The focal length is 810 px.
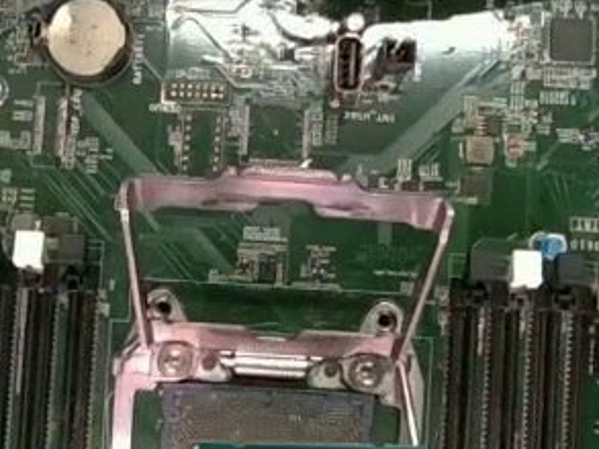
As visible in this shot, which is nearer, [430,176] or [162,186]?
[162,186]

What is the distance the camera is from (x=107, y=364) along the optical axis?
7.79 inches

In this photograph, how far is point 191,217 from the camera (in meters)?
0.204

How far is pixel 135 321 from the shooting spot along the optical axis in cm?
19.6

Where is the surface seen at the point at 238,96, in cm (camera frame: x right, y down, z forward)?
(-1.6, -3.2, 20.6)

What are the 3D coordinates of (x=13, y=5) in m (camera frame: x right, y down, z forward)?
(-0.074, -0.057, 0.205)

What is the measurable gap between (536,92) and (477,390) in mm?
77

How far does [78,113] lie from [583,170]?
12.9 centimetres

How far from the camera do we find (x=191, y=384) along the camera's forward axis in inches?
7.73

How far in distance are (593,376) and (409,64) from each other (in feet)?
0.286

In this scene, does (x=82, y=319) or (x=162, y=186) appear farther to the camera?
(x=82, y=319)

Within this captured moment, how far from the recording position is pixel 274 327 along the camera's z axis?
20.3cm

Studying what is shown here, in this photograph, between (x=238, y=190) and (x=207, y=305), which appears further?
(x=207, y=305)

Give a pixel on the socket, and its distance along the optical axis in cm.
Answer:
(270, 421), 19.6 cm

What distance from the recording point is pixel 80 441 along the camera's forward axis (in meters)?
0.196

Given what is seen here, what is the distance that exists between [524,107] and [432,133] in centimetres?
2.5

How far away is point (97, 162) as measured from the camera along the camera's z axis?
8.01 inches

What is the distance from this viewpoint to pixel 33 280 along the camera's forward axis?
0.193m
